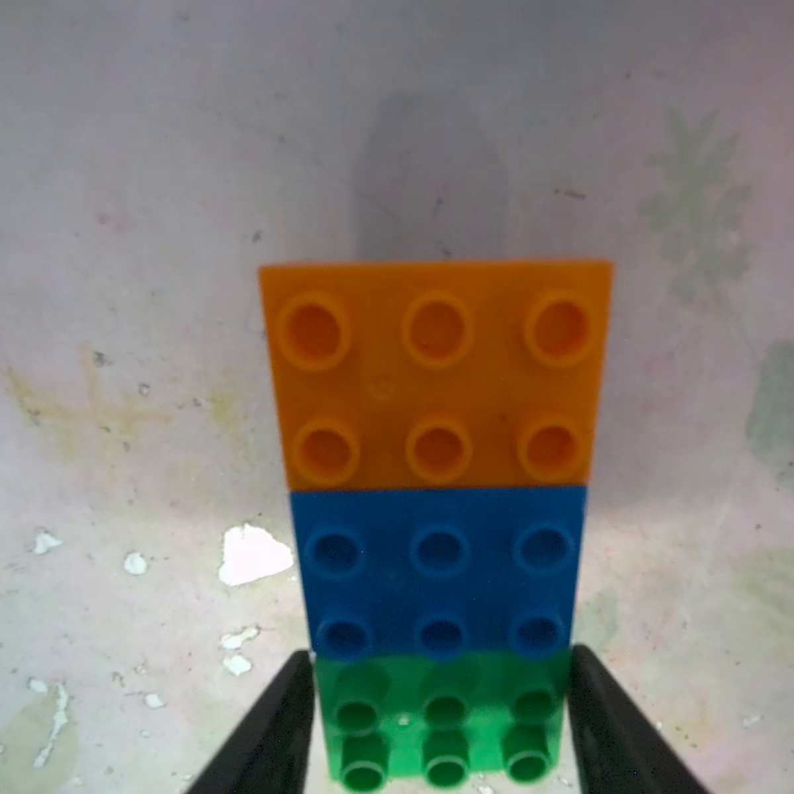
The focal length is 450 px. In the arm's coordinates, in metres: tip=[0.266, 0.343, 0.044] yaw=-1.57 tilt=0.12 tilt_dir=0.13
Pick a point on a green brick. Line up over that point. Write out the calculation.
Green brick: pixel (444, 722)
Spot straight below the gripper: (432, 666)
Offset right in the image ~ 0.003 m
Offset up in the image ~ -0.005 m
Image right, in the arm's axes = (cos(yaw), sin(yaw)) = (cos(-1.57), sin(-1.57)) = (0.001, -1.000)
Image up, in the arm's axes = (-sin(yaw), cos(yaw)) = (1.000, 0.001)
Move = offset right * image right + offset up * image up = 0.003 * (0.001, -1.000) + (-0.005) * (1.000, 0.001) = (-0.005, -0.003) m
Goal = tip + move = (0.266, 0.343) + (-0.005, -0.003) = (0.261, 0.340) m
Length of the move = sqrt((-0.005)**2 + (-0.003)**2) = 0.006 m
Already lined up (within 0.02 m)? 0.006 < 0.02, so yes
